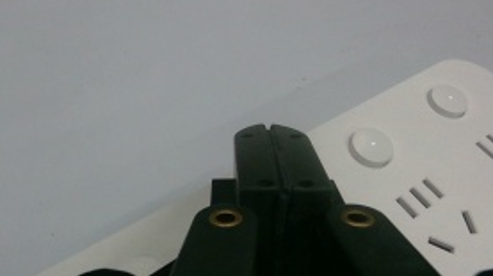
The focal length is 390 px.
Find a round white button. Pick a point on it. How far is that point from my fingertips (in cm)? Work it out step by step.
Where the fingertips would meet: pixel (274, 183), depth ~ 11.2 cm
Round white button: pixel (371, 145), depth ~ 12.9 cm
Forward = object depth - fingertip depth = 12.9 - 11.2 = 1.7 cm
Right of the fingertips ~ 3.4 cm
Down from the fingertips ~ -1.2 cm
Distance = sqrt(forward**2 + right**2 + down**2) = sqrt(1.7**2 + 3.4**2 + (-1.2)**2) = 4.0 cm
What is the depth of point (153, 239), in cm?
10.5
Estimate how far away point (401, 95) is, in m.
0.146
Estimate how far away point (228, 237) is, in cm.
7.1
